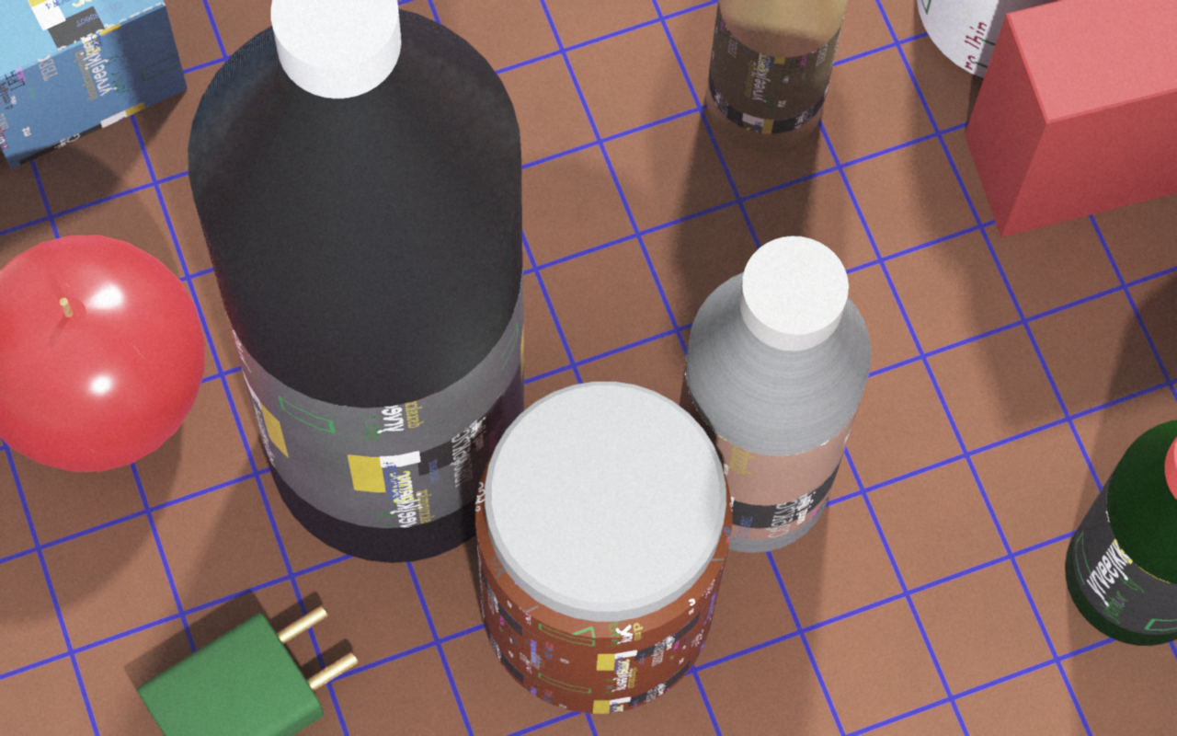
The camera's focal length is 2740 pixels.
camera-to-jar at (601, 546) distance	80 centimeters
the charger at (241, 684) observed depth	89 centimeters
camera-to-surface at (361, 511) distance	87 centimeters
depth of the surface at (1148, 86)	89 centimeters
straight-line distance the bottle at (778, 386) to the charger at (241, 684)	21 centimeters
